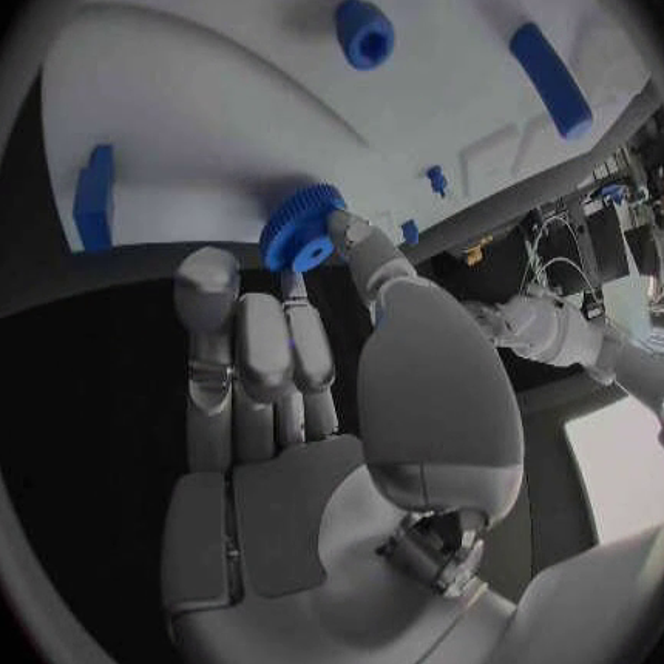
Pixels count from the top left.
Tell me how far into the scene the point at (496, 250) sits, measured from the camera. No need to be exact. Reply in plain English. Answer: Measured from the camera, the point at (496, 250) is 189 centimetres away.
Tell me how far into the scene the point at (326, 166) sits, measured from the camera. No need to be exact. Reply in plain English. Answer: Measured from the camera, the point at (326, 166) is 10 centimetres away.
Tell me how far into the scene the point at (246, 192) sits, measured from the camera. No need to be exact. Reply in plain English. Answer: Measured from the camera, the point at (246, 192) is 10 centimetres away.
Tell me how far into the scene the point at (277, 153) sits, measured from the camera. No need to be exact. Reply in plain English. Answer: Measured from the camera, the point at (277, 153) is 8 centimetres away.
